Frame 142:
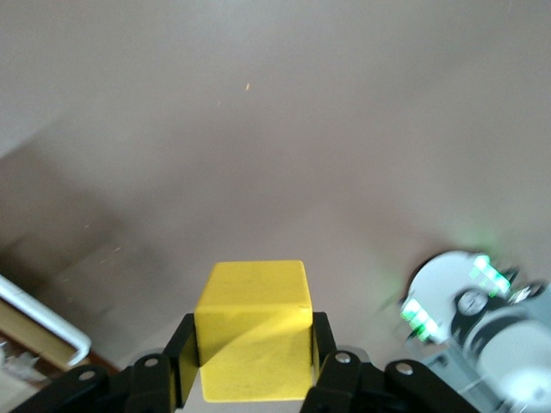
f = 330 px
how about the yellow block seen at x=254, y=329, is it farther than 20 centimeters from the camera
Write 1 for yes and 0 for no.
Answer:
0
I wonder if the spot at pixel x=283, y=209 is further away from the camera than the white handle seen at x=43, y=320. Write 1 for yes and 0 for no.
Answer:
1
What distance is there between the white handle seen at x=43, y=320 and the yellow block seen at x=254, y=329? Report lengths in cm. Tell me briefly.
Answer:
Close to 36 centimeters.
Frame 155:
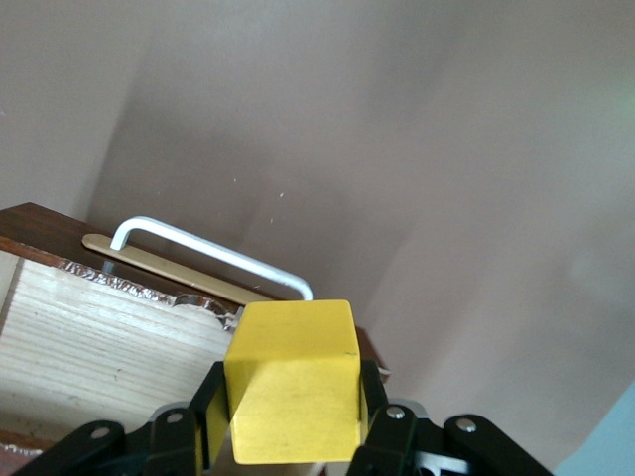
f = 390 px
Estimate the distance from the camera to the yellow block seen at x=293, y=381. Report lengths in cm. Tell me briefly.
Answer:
14 centimeters.
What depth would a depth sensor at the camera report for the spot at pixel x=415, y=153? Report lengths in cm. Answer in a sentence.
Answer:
I'd say 45 centimeters.
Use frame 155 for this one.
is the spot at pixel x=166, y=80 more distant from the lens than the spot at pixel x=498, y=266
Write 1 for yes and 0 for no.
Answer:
0
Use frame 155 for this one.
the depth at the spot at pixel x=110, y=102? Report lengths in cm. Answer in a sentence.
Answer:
The depth is 39 centimeters.
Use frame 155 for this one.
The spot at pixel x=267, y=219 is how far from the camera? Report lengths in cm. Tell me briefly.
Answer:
45 centimeters.
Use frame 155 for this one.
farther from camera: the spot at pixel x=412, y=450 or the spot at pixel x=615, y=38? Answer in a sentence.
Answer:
The spot at pixel x=615, y=38 is further.
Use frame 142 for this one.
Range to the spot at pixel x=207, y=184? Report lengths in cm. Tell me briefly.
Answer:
Approximately 49 centimeters.
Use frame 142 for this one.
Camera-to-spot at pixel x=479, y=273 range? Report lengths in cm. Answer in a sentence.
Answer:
The camera is 62 centimeters from the spot at pixel x=479, y=273.
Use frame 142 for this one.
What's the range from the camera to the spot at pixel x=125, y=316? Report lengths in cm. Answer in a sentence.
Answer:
The camera is 56 centimeters from the spot at pixel x=125, y=316.
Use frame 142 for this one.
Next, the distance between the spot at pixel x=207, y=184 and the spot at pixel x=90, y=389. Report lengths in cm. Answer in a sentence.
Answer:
My estimate is 40 centimeters.
